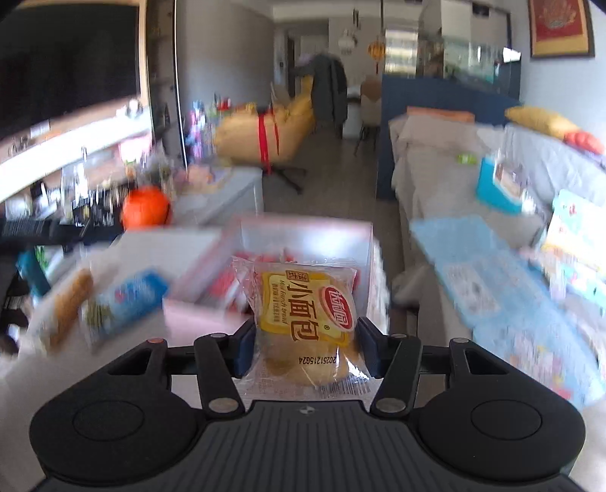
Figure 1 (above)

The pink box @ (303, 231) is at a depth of 40 cm.
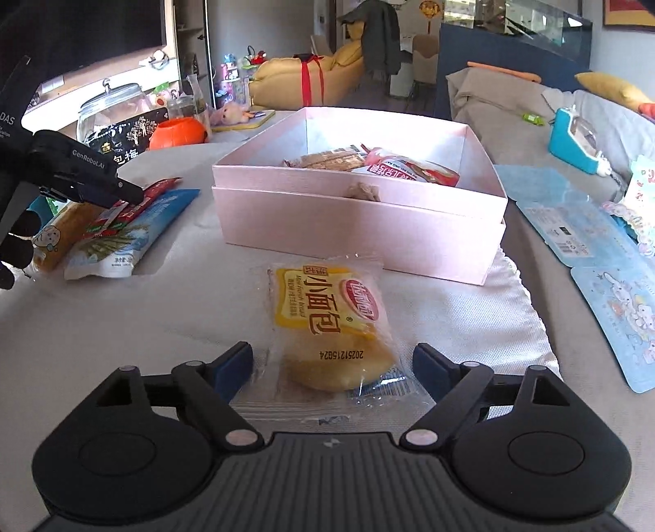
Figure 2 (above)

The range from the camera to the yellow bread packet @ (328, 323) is 12 cm.
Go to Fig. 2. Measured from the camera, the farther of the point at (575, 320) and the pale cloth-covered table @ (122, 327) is the point at (575, 320).
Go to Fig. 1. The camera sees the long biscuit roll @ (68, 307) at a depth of 29 cm.
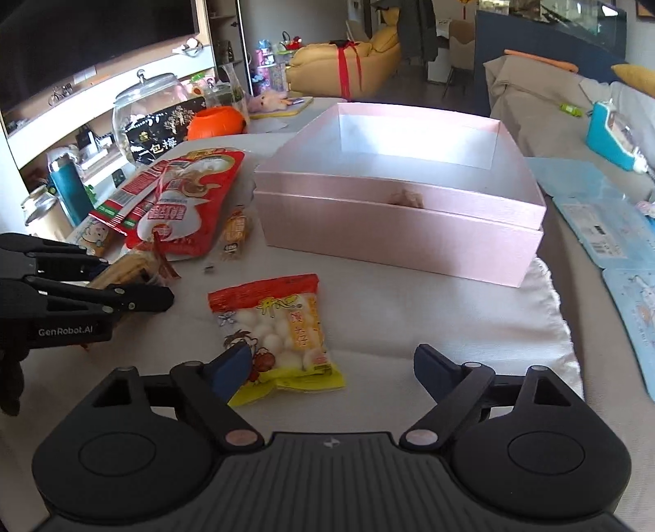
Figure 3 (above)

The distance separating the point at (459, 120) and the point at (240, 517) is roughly 37 cm.
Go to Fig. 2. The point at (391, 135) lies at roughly 32 cm from the camera.
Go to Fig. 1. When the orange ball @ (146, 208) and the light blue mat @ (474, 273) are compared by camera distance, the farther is the orange ball.
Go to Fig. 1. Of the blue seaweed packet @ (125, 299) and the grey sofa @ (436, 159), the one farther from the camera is the grey sofa.
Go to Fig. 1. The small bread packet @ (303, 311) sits 12 cm from the camera.
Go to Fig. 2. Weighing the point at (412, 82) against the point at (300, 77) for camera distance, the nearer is the point at (300, 77).
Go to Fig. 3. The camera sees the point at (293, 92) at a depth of 167 cm.
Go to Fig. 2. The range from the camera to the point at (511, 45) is 112 cm.
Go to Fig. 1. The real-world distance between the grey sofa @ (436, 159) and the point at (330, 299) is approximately 139 cm.
